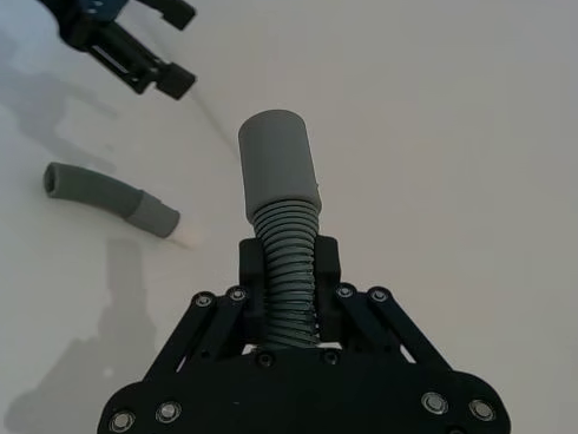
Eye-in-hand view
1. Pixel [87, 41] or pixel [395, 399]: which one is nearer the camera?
pixel [395, 399]
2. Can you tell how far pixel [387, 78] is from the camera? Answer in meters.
about 0.532m
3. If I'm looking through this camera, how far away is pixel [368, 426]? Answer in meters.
about 0.101m
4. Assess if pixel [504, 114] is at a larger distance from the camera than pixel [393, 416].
yes
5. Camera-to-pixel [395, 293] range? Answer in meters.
about 0.522m
